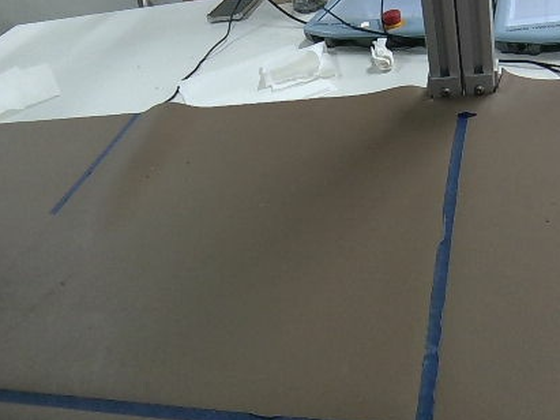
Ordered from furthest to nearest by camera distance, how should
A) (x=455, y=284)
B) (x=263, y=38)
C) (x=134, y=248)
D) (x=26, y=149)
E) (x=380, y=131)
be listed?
(x=263, y=38) > (x=26, y=149) > (x=380, y=131) > (x=134, y=248) > (x=455, y=284)

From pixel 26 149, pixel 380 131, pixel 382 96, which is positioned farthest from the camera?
pixel 26 149

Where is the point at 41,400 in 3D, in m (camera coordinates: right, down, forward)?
(-0.168, 0.135, 0.461)

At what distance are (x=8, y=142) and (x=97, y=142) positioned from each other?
14.8 centimetres

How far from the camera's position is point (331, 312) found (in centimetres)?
45.0

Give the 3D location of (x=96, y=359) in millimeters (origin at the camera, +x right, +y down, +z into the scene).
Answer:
(-135, 110, 478)

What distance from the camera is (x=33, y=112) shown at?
1157 mm

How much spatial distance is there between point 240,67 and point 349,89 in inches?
9.47

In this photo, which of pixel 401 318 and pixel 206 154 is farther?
pixel 206 154

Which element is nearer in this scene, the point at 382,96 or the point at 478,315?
the point at 478,315

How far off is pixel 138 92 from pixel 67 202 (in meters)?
0.484

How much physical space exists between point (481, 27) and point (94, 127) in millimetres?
479

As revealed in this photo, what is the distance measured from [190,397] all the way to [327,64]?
679 millimetres

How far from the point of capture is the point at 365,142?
2.005ft

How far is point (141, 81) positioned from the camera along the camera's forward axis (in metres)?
1.149

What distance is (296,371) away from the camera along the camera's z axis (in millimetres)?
417

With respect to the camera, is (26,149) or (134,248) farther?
(26,149)

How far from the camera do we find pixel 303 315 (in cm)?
45.5

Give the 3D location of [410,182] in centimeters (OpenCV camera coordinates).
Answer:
(11.4, -2.4, 54.2)

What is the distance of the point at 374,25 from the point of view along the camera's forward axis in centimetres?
100.1

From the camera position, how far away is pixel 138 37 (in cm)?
134.2

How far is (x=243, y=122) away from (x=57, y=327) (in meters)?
0.304

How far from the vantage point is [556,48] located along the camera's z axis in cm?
83.9
